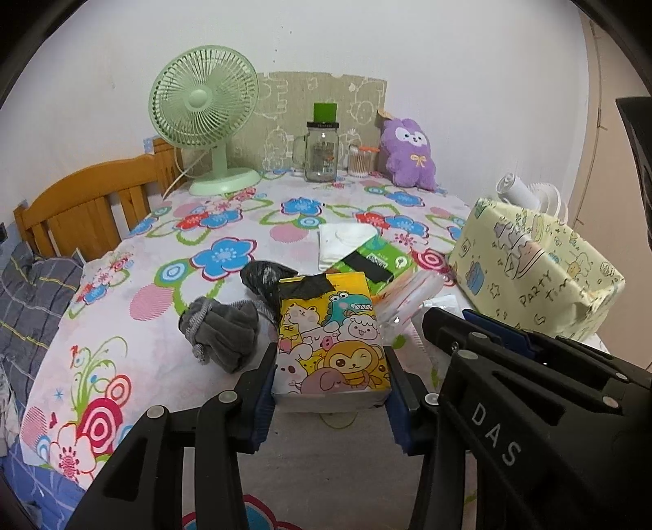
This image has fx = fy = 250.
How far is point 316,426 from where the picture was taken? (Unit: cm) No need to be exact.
14 cm.
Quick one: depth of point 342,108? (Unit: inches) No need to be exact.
21 in.
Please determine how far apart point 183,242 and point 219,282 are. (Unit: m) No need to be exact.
0.12 m.
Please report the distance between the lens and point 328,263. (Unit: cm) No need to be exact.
26 cm.
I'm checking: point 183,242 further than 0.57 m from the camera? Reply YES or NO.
NO.
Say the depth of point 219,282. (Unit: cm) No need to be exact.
25 cm.
